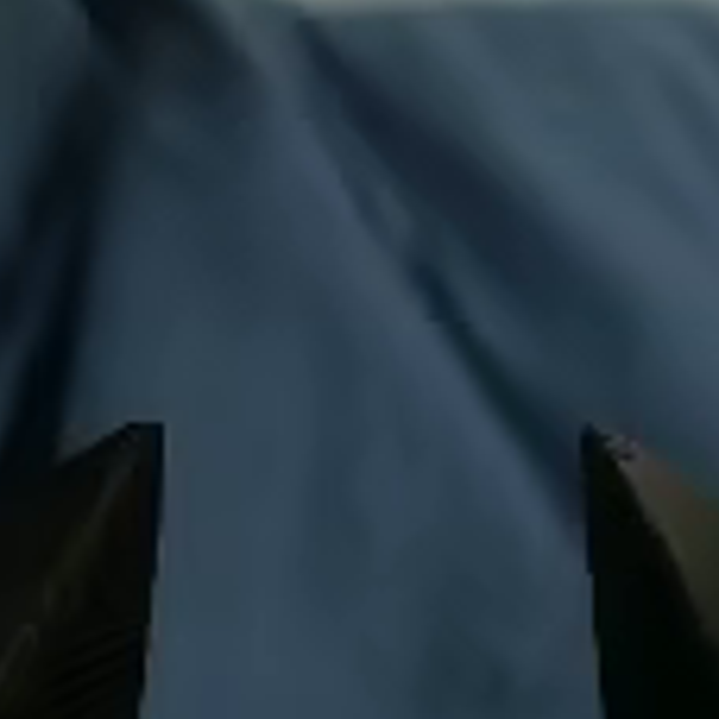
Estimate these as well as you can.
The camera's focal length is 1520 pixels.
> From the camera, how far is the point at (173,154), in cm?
33.9 cm
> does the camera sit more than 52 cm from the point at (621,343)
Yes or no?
no
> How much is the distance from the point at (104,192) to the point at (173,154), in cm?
1.9 cm
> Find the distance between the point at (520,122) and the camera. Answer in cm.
38.7 cm
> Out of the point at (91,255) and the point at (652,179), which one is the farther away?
the point at (652,179)
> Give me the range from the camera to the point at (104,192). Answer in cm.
33.1 cm
